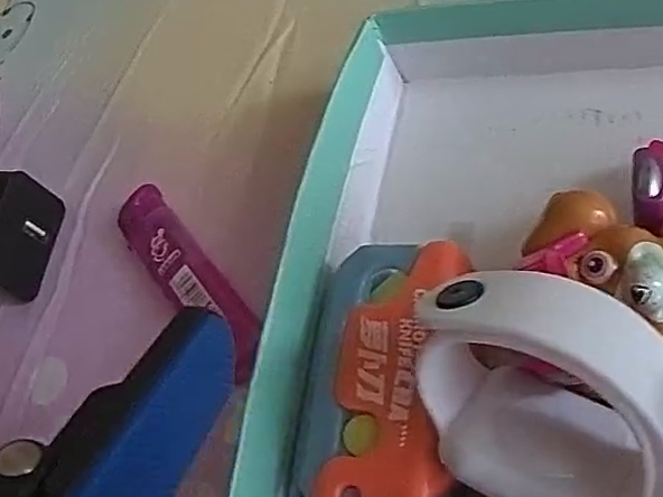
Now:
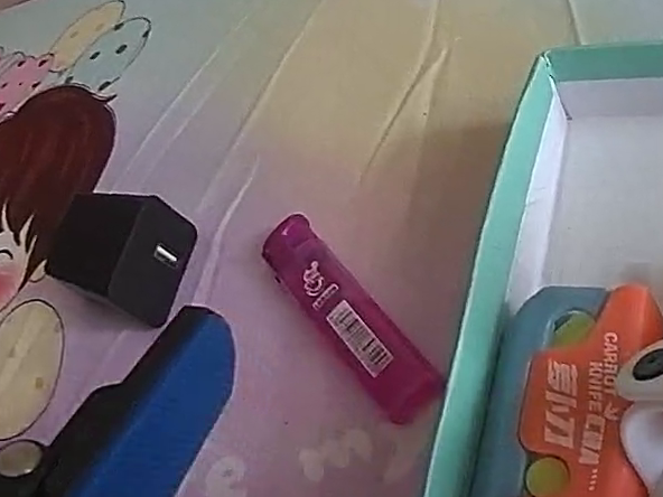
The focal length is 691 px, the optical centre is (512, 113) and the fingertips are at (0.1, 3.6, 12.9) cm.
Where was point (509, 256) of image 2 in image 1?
[330, 216]
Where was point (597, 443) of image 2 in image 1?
[406, 399]
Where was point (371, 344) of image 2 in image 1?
[206, 306]
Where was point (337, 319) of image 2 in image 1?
[179, 283]
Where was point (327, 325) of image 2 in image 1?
[170, 290]
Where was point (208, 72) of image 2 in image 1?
[81, 52]
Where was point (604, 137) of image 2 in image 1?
[437, 98]
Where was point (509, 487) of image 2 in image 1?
[327, 445]
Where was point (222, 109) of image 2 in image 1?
[90, 87]
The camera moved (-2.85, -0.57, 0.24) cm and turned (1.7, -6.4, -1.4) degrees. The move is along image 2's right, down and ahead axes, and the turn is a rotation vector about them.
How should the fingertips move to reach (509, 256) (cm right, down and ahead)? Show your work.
Same point in image 1: (330, 216)
Lens distortion: small
Without the rotation = (330, 216) rotated by (-1.7, 6.4, 1.4) degrees = (407, 231)
Disparity in x = 407 − 509 = -102 px
Pixels from centre = 407 − 512 = -105 px
Depth = (focal length × move right − pixels from centre × move ahead) ÷ disparity = (691 × (-2.85) − (-105) × 0.24) ÷ (-102) = (-1969.35 − (-25.2)) ÷ (-102) = -1944.15 ÷ (-102) = 19.1 cm
Right of the camera = (x − centre x) × depth ÷ focal length = (509 − 512) × 19.1 ÷ 691 = -0.1 cm
Down from the camera = (y − centre y) × depth ÷ focal length = (256 − 113) × 19.1 ÷ 691 = 4.0 cm
Offset = (right, down, depth) − fingertips = (-0.1, 4.0, 19.1) − (0.1, 3.6, 12.9) = (-0.2, 0.4, 6.2) cm
Between the fingers? no
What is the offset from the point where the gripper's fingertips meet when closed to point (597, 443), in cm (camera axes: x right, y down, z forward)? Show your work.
Same point in image 1: (406, 399)
Lens distortion: too large to triangulate
Depth ≈ 13.8 cm
Right of the camera ≈ 1.8 cm
Down from the camera ≈ 7.2 cm
Offset = (right, down, depth) − fingertips = (1.8, 7.2, 13.8) − (0.1, 3.6, 12.9) = (1.7, 3.6, 0.9) cm
Between the fingers? no
